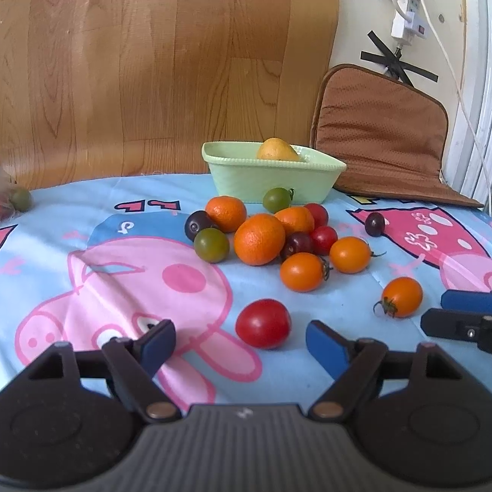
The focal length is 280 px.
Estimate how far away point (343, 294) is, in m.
0.194
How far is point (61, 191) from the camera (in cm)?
33.9
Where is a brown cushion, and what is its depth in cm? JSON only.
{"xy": [385, 128], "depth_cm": 46.8}
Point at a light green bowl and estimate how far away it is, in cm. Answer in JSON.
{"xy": [242, 176], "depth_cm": 29.2}
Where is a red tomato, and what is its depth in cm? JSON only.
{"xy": [263, 323], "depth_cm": 14.2}
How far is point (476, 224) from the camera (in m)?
0.347
